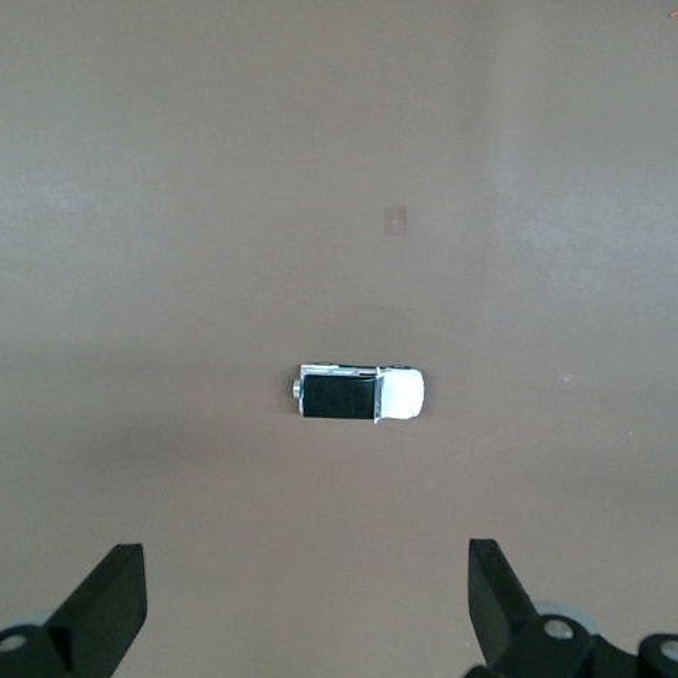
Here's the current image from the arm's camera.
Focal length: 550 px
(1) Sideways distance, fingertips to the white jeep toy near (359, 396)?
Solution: 0.9 inches to the right
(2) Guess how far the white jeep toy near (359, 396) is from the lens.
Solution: 21.2 inches
